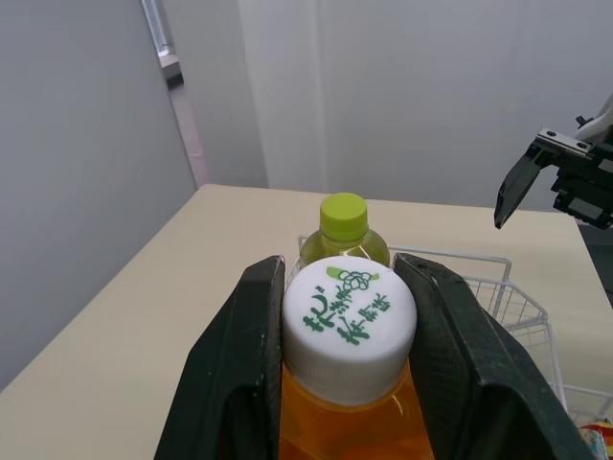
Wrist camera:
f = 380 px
* **the point at (238, 57) or the point at (230, 311) farther away:** the point at (238, 57)
* **the point at (268, 96)–the point at (350, 276) distance:** 0.879 metres
* **measured depth of the point at (268, 96):** 0.896 metres
* **viewer distance to the point at (350, 276):** 0.089 metres
* **Distance (the point at (156, 80), the point at (238, 57)):** 0.213 metres
